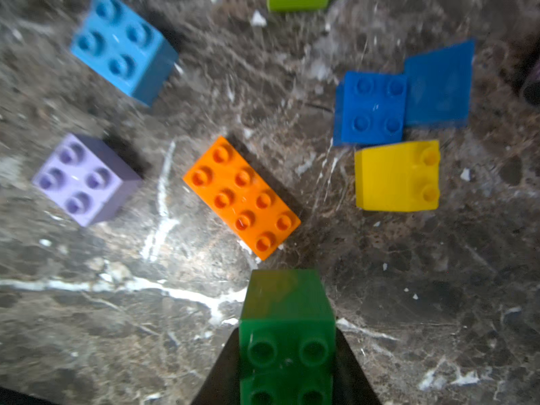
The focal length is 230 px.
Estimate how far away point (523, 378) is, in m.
0.163
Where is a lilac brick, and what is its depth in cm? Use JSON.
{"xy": [88, 180], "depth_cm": 11.2}
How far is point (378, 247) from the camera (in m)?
0.146
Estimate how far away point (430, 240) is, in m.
0.147
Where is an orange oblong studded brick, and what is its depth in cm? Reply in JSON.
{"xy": [223, 179], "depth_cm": 12.7}
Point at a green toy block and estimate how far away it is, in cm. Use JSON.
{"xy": [288, 331], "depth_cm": 7.4}
